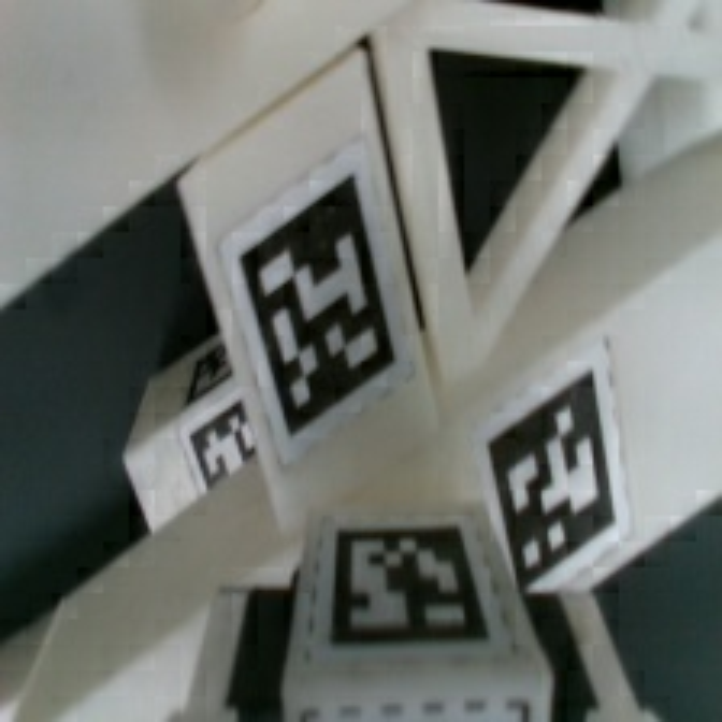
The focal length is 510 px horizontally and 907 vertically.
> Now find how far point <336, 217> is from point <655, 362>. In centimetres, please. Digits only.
6.8
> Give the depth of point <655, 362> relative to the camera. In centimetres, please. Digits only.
10.5
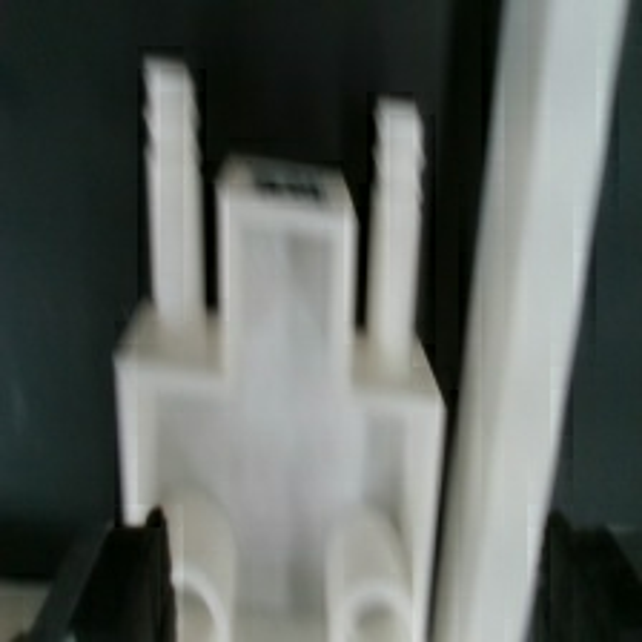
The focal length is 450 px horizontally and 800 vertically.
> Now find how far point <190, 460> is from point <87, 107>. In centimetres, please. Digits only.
7.6
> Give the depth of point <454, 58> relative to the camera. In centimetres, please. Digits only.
15.3
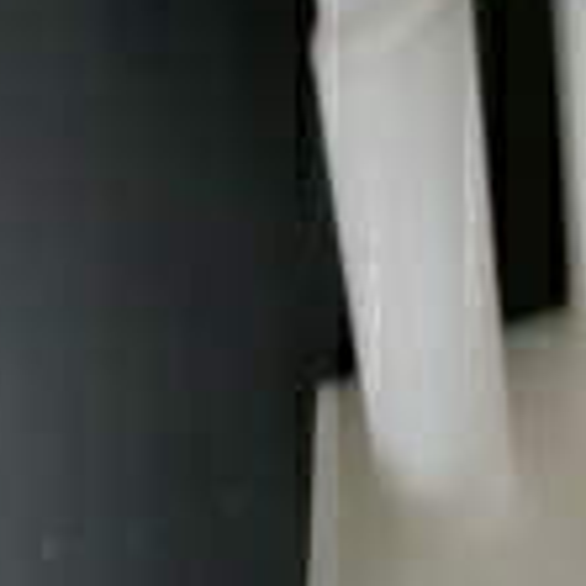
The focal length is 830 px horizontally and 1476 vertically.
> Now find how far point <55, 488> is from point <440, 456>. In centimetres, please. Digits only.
5.7
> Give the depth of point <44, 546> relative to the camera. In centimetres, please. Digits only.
11.9
